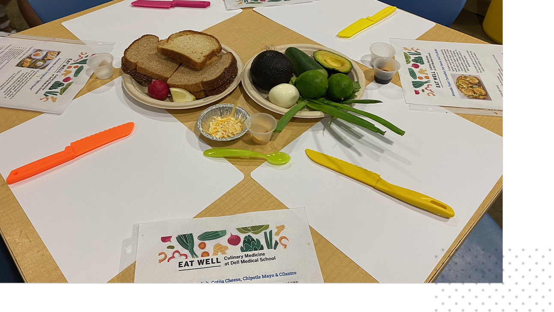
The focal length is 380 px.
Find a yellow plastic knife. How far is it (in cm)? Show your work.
Position in the image: (381, 183)
Opposite edges: (305, 151), (453, 214)
Size in pixels = sqrt((453 - 305)**2 + (214 - 151)**2) = 161 px
Actual size ~ 25.8 cm
Distance = focal length * actual size / size in pixels = 380 * 25.8 / 161 = 60.9 cm
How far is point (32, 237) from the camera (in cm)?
55.2
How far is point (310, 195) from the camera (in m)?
0.61
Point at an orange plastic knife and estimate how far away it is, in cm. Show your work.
Position in the image: (69, 152)
Opposite edges: (5, 180), (134, 124)
Size in pixels = sqrt((134 - 5)**2 + (180 - 124)**2) = 141 px
Actual size ~ 23.9 cm
Distance = focal length * actual size / size in pixels = 380 * 23.9 / 141 = 64.4 cm
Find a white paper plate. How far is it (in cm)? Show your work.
Position in the image: (304, 112)
Opposite edges: (244, 90), (361, 71)
Size in pixels = sqrt((361 - 244)**2 + (90 - 71)**2) = 119 px
Actual size ~ 23.9 cm
Distance = focal length * actual size / size in pixels = 380 * 23.9 / 119 = 76.3 cm
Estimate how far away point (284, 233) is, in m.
0.56
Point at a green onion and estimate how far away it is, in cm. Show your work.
Position in the image: (368, 115)
Opposite edges: (322, 101), (405, 131)
Size in pixels = sqrt((405 - 322)**2 + (131 - 101)**2) = 88 px
Actual size ~ 15.7 cm
Distance = focal length * actual size / size in pixels = 380 * 15.7 / 88 = 67.8 cm
